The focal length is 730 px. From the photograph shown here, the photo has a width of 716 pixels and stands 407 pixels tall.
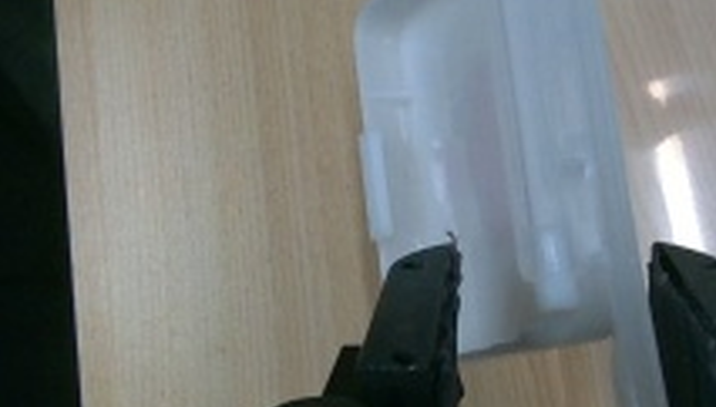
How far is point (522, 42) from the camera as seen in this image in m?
0.086

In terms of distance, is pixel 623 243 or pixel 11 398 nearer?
pixel 623 243

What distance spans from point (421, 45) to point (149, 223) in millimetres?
108

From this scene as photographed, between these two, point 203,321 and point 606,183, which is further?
point 203,321

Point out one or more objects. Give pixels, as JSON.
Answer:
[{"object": "white latch", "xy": [489, 122]}]

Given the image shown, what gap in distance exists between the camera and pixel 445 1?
0.103m

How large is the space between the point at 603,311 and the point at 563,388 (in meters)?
0.109

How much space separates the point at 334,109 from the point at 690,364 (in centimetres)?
13.0

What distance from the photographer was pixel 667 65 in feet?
0.580

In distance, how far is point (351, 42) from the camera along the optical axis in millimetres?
197

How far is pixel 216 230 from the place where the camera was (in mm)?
192

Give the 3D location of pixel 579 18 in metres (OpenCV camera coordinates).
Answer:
(0.026, -0.022, 0.085)

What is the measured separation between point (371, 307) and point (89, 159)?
0.274ft

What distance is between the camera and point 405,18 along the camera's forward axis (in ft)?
0.382

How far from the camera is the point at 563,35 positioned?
3.35 inches

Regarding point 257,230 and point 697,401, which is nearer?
point 697,401

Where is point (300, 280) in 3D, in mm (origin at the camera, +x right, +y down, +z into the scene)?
(-13, 19, 185)

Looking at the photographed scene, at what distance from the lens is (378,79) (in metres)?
0.120
